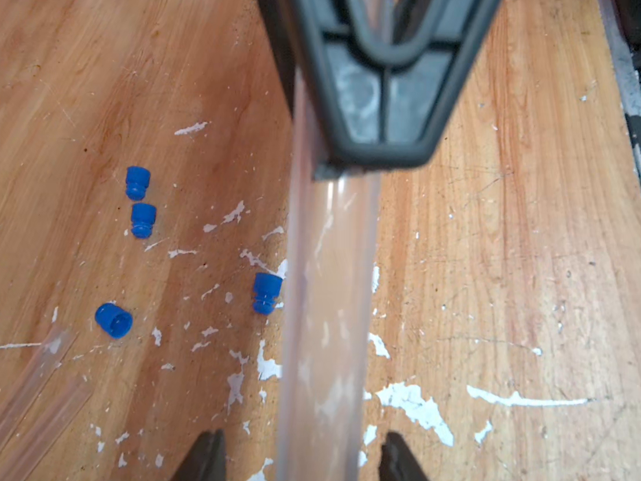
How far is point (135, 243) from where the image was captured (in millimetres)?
271

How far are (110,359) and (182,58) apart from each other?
9.91 inches

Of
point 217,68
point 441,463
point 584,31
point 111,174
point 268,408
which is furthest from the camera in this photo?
point 217,68

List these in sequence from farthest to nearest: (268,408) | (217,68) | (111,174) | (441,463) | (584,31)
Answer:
(217,68)
(111,174)
(584,31)
(268,408)
(441,463)

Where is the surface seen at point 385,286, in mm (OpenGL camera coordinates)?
(36, -24, -223)

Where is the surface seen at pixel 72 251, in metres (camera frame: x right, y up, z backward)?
(-0.185, -0.007, -0.281)

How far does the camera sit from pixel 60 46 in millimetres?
403

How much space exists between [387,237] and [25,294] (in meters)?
0.260

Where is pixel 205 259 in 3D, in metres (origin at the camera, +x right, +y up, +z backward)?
(-0.077, -0.011, -0.254)

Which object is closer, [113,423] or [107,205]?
[113,423]

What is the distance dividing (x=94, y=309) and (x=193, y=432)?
0.109 metres

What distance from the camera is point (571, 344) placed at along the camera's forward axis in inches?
7.62

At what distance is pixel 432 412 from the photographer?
7.59 inches

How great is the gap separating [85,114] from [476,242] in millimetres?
344

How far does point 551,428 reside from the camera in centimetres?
18.2

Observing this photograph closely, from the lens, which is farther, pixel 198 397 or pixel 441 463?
pixel 198 397

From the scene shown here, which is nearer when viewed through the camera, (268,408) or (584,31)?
(268,408)

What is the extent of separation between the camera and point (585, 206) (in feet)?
0.720

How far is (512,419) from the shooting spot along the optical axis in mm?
185

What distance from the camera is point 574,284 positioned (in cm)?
20.4

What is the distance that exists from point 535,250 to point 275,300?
14.5 centimetres

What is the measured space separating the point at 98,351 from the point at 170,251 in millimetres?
73

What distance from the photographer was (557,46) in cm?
26.8
